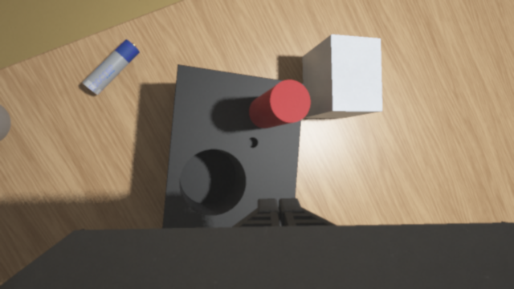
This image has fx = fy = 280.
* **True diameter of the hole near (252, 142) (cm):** 0.8
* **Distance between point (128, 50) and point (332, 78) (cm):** 16.8
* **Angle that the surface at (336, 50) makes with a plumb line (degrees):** 89
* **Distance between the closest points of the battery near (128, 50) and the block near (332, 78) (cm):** 15.1
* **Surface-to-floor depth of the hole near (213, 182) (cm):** 4.3
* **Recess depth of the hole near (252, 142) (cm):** 0.7
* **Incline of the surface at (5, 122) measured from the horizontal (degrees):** 79
